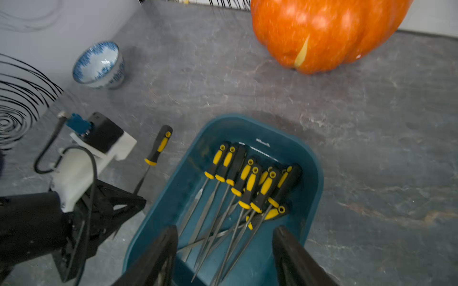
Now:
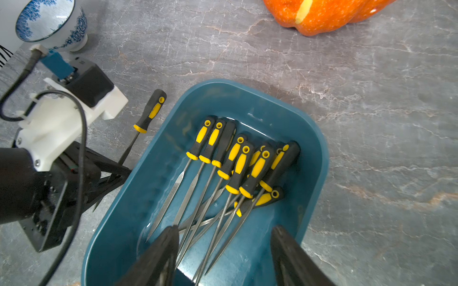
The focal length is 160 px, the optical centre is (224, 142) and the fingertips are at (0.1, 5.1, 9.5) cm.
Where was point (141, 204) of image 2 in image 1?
[166, 218]
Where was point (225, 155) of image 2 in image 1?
[237, 175]
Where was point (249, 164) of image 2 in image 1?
[259, 183]
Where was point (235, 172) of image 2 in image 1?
[246, 190]
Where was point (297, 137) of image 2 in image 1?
[299, 160]
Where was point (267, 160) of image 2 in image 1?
[274, 180]
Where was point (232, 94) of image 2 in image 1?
[243, 124]
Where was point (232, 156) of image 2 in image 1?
[244, 175]
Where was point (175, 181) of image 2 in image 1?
[195, 197]
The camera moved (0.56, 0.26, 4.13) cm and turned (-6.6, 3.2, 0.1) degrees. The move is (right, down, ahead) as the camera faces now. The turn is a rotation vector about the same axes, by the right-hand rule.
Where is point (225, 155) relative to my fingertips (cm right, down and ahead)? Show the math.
Match in image 1: (237, 175)
Lens distortion: small
Corrected for the turn = (237, 175) rotated by (6.6, -3.2, -0.1) degrees = (228, 156)
Parallax in x = 228 − 225 = 3 px, too small to triangulate
Depth ≈ 21.6 cm
Right of the camera = (x − centre x) × depth ÷ focal length = (225 − 224) × 21.6 ÷ 160 = 0.1 cm
Down from the camera = (y − centre y) × depth ÷ focal length = (155 − 142) × 21.6 ÷ 160 = 1.8 cm
Offset = (right, down, depth) − fingertips = (0.1, 1.8, 21.6) − (0.1, 5.1, 9.5) = (0.0, -3.3, 12.1) cm
Between the fingers? no
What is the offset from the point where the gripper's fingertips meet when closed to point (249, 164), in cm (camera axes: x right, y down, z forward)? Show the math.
Match in image 1: (259, 183)
Lens distortion: small
Corrected for the turn = (259, 183) rotated by (6.6, -3.2, -0.1) degrees = (249, 163)
Parallax in y = 163 − 164 = -1 px, too small to triangulate
Depth ≈ 19.9 cm
Right of the camera ≈ 3.2 cm
Down from the camera ≈ 2.5 cm
Offset = (right, down, depth) − fingertips = (3.2, 2.5, 19.9) − (0.1, 5.1, 9.5) = (3.1, -2.6, 10.4) cm
Between the fingers? no
